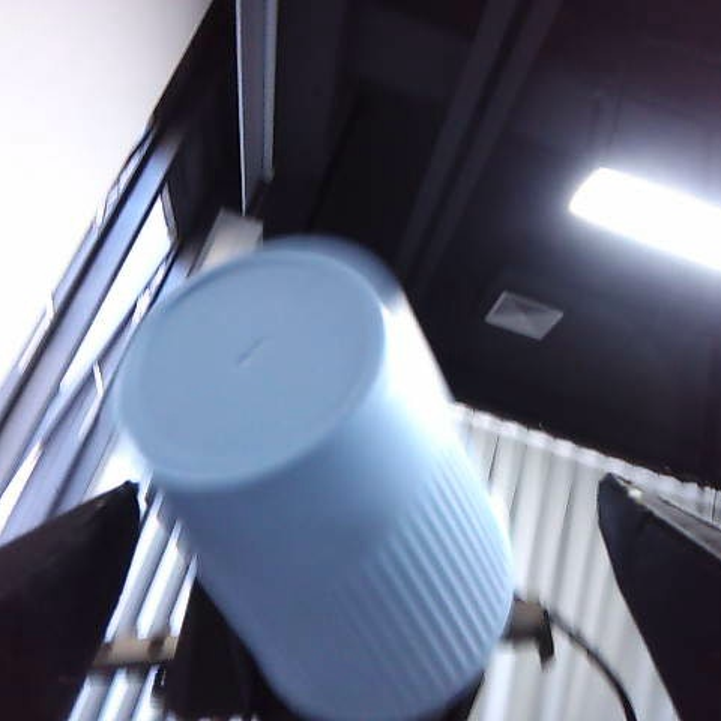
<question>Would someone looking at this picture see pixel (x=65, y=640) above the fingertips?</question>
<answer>No.</answer>
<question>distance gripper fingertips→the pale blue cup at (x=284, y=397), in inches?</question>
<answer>About 1.2 inches.</answer>
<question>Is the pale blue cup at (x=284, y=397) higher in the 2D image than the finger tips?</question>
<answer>Yes.</answer>
